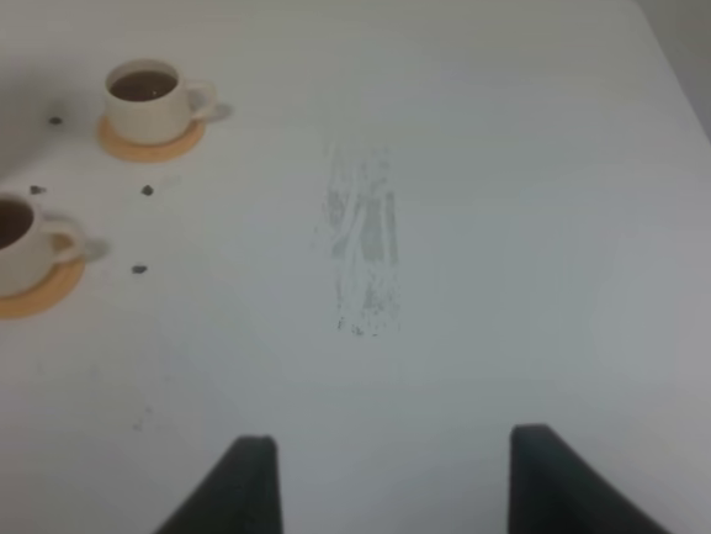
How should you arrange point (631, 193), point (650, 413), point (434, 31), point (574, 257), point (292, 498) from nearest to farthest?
point (292, 498) < point (650, 413) < point (574, 257) < point (631, 193) < point (434, 31)

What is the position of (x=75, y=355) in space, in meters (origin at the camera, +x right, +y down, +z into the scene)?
(-0.154, 0.049, 0.418)

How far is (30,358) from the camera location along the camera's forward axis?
1.365ft

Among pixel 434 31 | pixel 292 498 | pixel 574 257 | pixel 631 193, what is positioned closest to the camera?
pixel 292 498

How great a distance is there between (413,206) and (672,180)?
0.19 m

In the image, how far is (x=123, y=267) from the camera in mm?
462

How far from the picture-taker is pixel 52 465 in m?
0.37

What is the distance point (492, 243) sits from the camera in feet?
1.59

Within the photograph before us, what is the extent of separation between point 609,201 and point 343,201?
18.2cm

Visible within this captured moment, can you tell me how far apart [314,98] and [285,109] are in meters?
0.03

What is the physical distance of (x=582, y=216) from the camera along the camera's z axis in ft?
1.65

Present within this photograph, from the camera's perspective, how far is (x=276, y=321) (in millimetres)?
437

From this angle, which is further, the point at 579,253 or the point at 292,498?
the point at 579,253

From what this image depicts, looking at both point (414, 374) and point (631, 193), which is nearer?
point (414, 374)

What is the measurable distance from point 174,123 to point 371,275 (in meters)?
0.18

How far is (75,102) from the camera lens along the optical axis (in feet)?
1.86

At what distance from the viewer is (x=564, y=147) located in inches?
21.70

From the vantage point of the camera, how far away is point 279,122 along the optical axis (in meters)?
0.56

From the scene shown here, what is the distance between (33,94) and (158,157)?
124 millimetres

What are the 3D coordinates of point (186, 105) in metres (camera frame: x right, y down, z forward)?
(-0.118, -0.113, 0.530)

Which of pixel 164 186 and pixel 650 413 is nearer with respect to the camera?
pixel 650 413

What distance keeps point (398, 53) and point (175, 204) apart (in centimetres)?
24.0

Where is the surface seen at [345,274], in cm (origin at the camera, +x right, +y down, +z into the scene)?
(-0.6, 0.5, 46.3)
